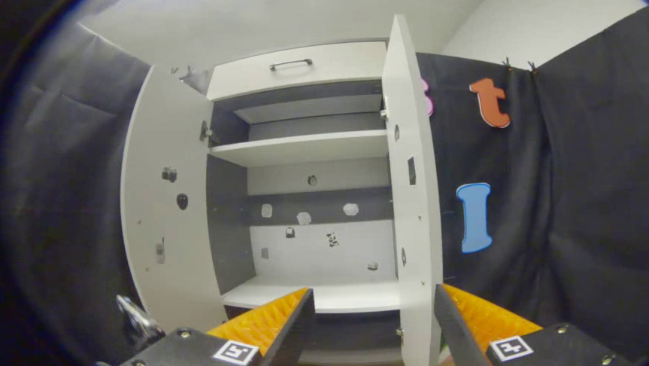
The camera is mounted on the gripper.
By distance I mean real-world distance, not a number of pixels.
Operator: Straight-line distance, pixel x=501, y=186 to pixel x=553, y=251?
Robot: 0.468 m
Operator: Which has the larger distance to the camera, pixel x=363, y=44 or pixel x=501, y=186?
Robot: Pixel x=501, y=186
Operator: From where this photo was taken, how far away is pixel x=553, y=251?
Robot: 0.677 m
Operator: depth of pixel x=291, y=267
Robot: 0.816 m
